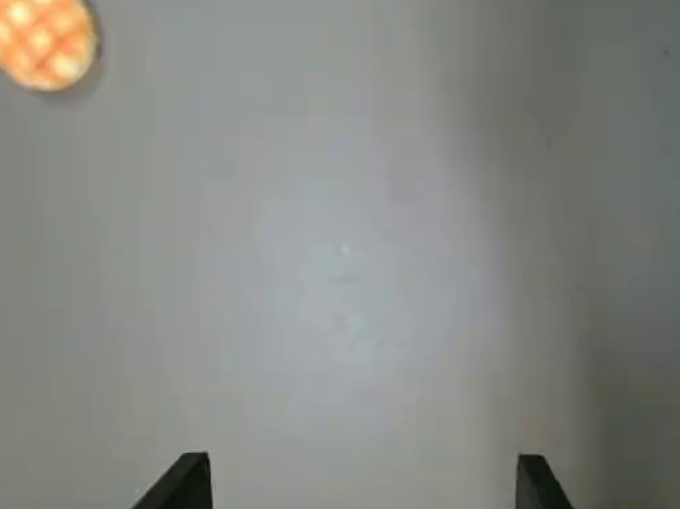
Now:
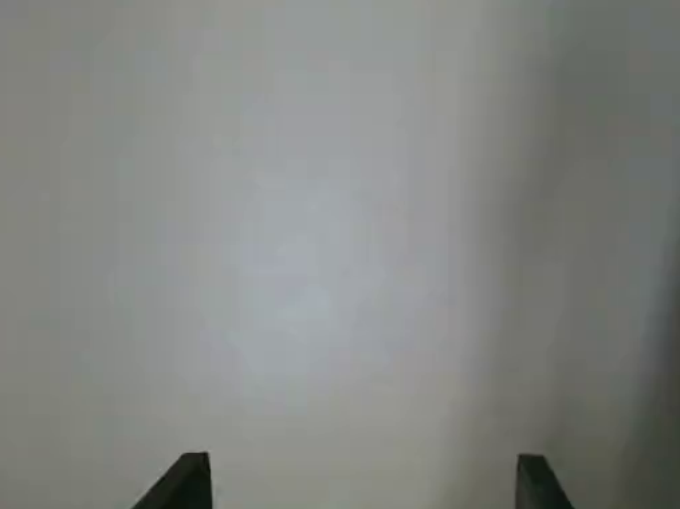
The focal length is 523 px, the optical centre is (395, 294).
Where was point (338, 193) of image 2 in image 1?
[294, 280]
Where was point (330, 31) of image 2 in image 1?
[229, 120]
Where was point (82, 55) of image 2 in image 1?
[1, 223]
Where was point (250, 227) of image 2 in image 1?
[218, 339]
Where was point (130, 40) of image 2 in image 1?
[40, 194]
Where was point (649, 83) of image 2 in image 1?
[589, 62]
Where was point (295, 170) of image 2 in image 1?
[243, 271]
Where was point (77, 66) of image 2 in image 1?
[0, 235]
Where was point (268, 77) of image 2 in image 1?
[184, 186]
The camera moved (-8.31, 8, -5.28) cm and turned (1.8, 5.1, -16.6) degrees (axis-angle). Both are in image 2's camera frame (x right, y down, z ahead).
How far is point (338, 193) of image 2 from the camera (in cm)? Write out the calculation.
Same point in image 1: (294, 280)
Lens distortion: small
With the camera's turn undone = (294, 280) rotated by (-1.8, -5.1, 16.6) degrees = (252, 260)
Disparity in x = 252 − 338 = -86 px
Pixels from centre = 252 − 395 = -143 px
Depth = (focal length × move right − pixels from centre × move ahead) / disparity = (523 × (-8.31) − (-143) × (-5.28)) / (-86) = (-4346.13 − 755.04) / (-86) = -5101.17 / (-86) = 59.3 cm
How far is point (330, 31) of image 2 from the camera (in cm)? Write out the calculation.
Same point in image 1: (229, 120)
Lens distortion: small
With the camera's turn undone = (229, 120) rotated by (-1.8, -5.1, 16.6) degrees = (235, 86)
Disparity in x = 235 − 330 = -95 px
Pixels from centre = 235 − 395 = -160 px
Depth = (focal length × move right − pixels from centre × move ahead) / disparity = (523 × (-8.31) − (-160) × (-5.28)) / (-95) = (-4346.13 − 844.8) / (-95) = -5190.93 / (-95) = 54.6 cm
